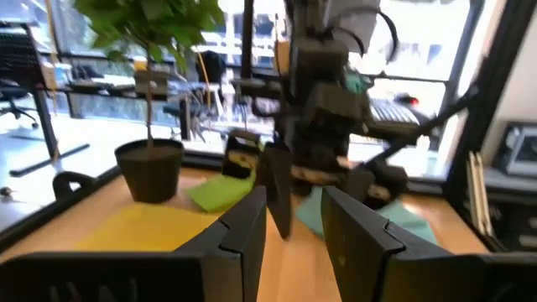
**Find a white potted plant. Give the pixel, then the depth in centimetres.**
I can't answer that: there isn't a white potted plant in the photo.

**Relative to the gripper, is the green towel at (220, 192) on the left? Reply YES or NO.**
YES.

